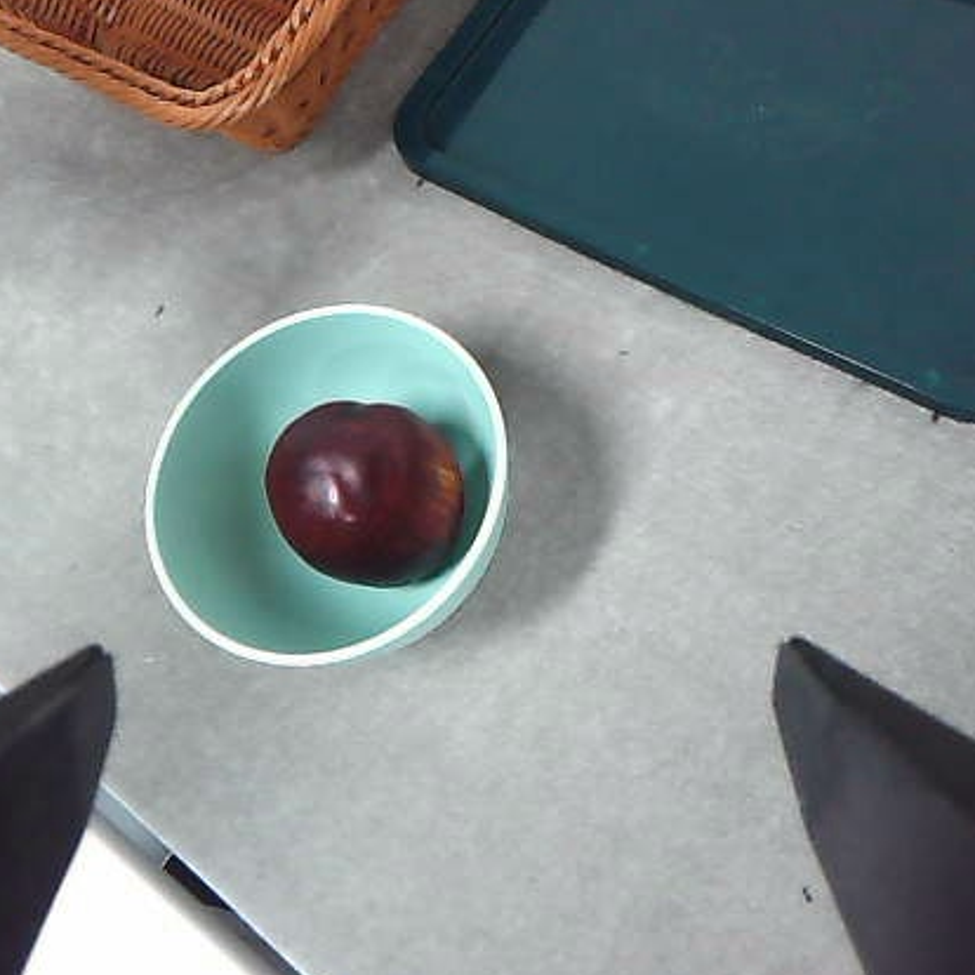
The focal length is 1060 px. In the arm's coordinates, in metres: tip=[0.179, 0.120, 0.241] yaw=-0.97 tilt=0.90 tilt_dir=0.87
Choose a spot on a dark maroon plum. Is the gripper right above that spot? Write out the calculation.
Dark maroon plum: at (366, 491)
Where the gripper would land: (683, 866)
Gap right in the image ≈ -0.078 m
Gap up in the image ≈ 0.101 m
Image right, in the arm's axes = (cos(yaw), sin(yaw)) = (cos(-0.97), sin(-0.97)) = (0.565, -0.825)
Image up, in the arm's axes = (-sin(yaw), cos(yaw)) = (0.825, 0.565)
Move = gap right × image right + gap up × image up = -0.078 × (0.565, -0.825) + 0.101 × (0.825, 0.565) = (0.039, 0.121) m
Goal = tip + move = (0.179, 0.120) + (0.039, 0.121) = (0.218, 0.241) m
Length of the move = √(0.039² + 0.121²) = 0.127 m
Lined up (within 0.02 m)? 0.127 ≥ 0.02, so no
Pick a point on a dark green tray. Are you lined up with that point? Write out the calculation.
Dark green tray: at (804, 128)
Where the gripper would land: (683, 866)
Gap right in the image ≈ 0.069 m
Gap up in the image ≈ 0.248 m
Image right, in the arm's axes = (cos(yaw), sin(yaw)) = (cos(-0.97), sin(-0.97)) = (0.565, -0.825)
Image up, in the arm's axes = (-sin(yaw), cos(yaw)) = (0.825, 0.565)
Move = gap right × image right + gap up × image up = 0.069 × (0.565, -0.825) + 0.248 × (0.825, 0.565) = (0.244, 0.083) m
Goal = tip + move = (0.179, 0.120) + (0.244, 0.083) = (0.423, 0.203) m
Length of the move = √(0.244² + 0.083²) = 0.258 m
Lined up (within 0.02 m)? 0.258 ≥ 0.02, so no
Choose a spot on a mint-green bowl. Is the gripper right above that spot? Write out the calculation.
Mint-green bowl: at (203, 542)
Where the gripper would land: (683, 866)
Gap right in the image ≈ -0.140 m
Gap up in the image ≈ 0.096 m
Image right, in the arm's axes = (cos(yaw), sin(yaw)) = (cos(-0.97), sin(-0.97)) = (0.565, -0.825)
Image up, in the arm's axes = (-sin(yaw), cos(yaw)) = (0.825, 0.565)
Move = gap right × image right + gap up × image up = -0.140 × (0.565, -0.825) + 0.096 × (0.825, 0.565) = (0.000, 0.170) m
Goal = tip + move = (0.179, 0.120) + (0.000, 0.170) = (0.179, 0.290) m
Length of the move = √(0.000² + 0.170²) = 0.170 m
Lined up (within 0.02 m)? 0.170 ≥ 0.02, so no
